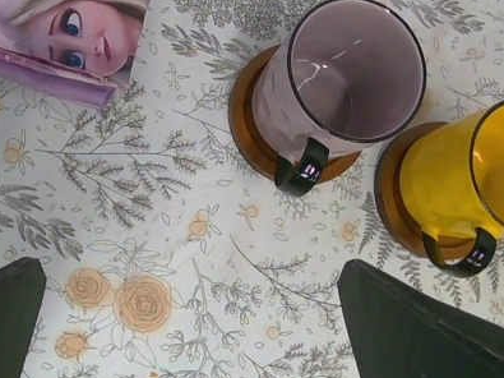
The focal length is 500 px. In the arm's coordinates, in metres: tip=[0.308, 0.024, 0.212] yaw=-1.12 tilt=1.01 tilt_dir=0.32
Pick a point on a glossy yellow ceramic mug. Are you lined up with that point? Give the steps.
Glossy yellow ceramic mug: pixel (503, 171)
Going straight down, the gripper lands at: (137, 268)
Offset right in the image: about 0.271 m
Offset up in the image: about 0.071 m
Image right, in the arm's axes = (cos(yaw), sin(yaw)) = (cos(-1.12), sin(-1.12)) = (0.436, -0.900)
Image up, in the arm's axes = (-sin(yaw), cos(yaw)) = (0.900, 0.436)
Move = offset right * image right + offset up * image up = 0.271 * (0.436, -0.900) + 0.071 * (0.900, 0.436) = (0.182, -0.213) m
Goal = tip + move = (0.308, 0.024) + (0.182, -0.213) = (0.490, -0.189) m
Distance to move = sqrt(0.182^2 + (-0.213)^2) = 0.280 m
Lined up (within 0.02 m)? 0.280 >= 0.02, so no
